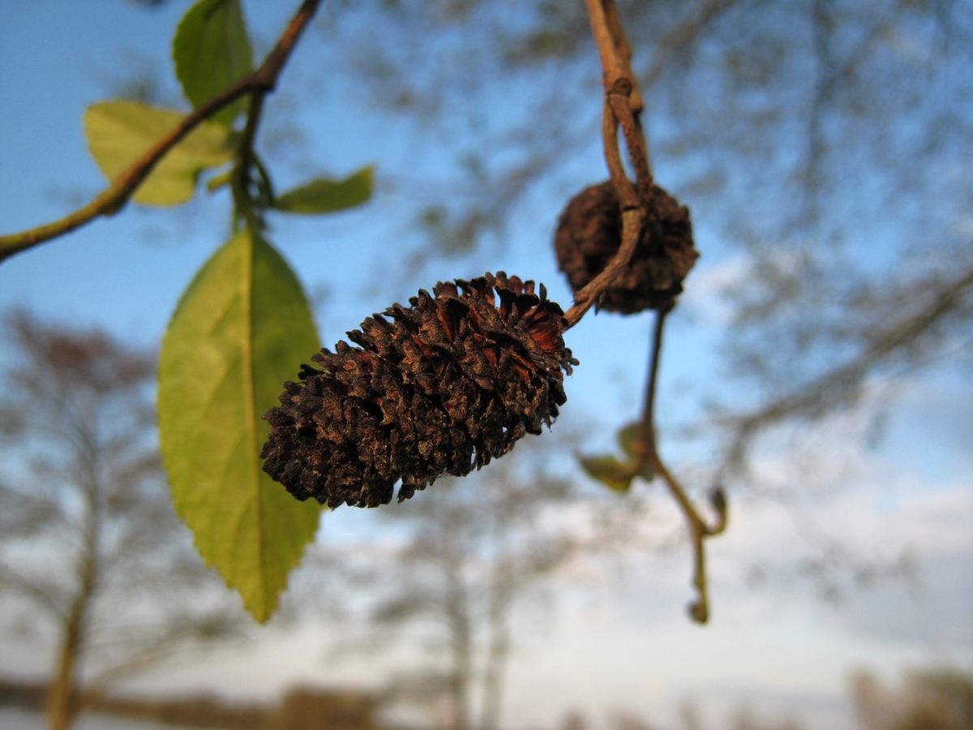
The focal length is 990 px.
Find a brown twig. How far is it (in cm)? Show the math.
Location: (675, 485)
Edges: (660, 310), (706, 619)
Size in pixels = sqrt((706 - 660)^2 + (619 - 310)^2) = 312 px
Real size ≈ 2.8 cm
Depth = focal length * real size / size in pixels = 990 * 2.8 / 312 = 8.9 cm
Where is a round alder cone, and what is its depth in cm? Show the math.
Location: (422, 394)
Edges: (267, 470), (561, 321)
Size in pixels = sqrt((561 - 267)^2 + (470 - 321)^2) = 330 px
Real size ≈ 2.0 cm
Depth = focal length * real size / size in pixels = 990 * 2.0 / 330 = 6.0 cm
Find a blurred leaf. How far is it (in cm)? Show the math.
Location: (229, 409)
Edges: (232, 239), (258, 619)
Size in pixels = sqrt((258 - 232)^2 + (619 - 239)^2) = 381 px
Real size ≈ 3.3 cm
Depth = focal length * real size / size in pixels = 990 * 3.3 / 381 = 8.6 cm
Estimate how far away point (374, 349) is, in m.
0.06
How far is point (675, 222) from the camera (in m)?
0.08
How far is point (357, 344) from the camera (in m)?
0.06
